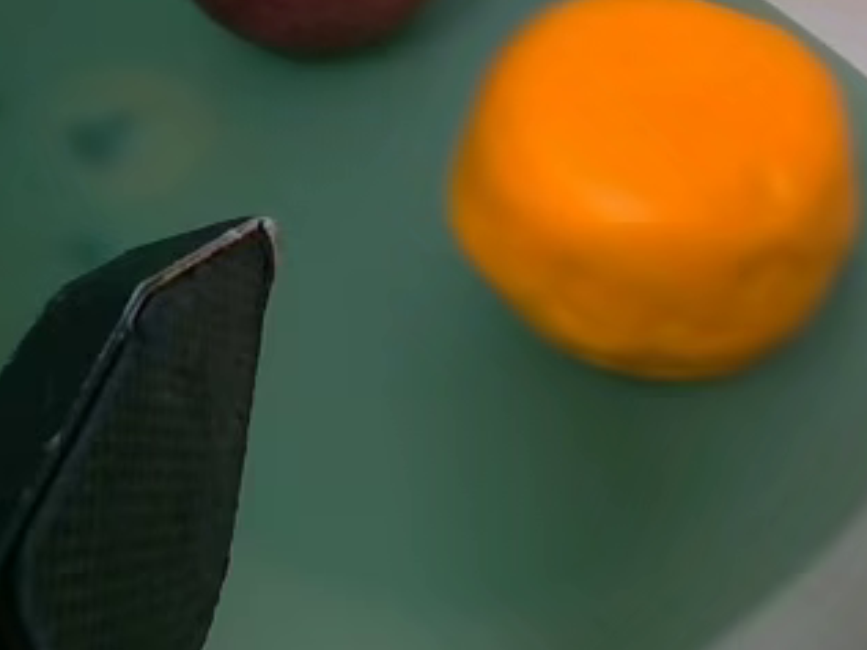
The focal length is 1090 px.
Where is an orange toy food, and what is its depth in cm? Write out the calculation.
Location: (657, 190)
Endpoints: (473, 118), (845, 251)
Size in the image = √((845 − 473)² + (251 − 118)²) = 395 px
Real size ≈ 6.8 cm
Depth = focal length × real size ÷ size in the image = 1090 × 6.8 ÷ 395 = 18.8 cm
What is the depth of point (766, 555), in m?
0.187
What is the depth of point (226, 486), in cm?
8.6
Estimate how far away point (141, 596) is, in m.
0.070
